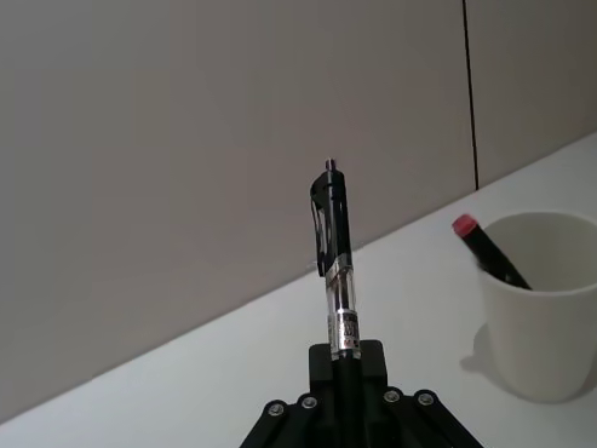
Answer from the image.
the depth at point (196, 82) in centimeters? approximately 38.9cm
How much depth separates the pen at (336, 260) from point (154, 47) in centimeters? approximately 18.8cm
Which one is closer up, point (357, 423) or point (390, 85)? point (357, 423)
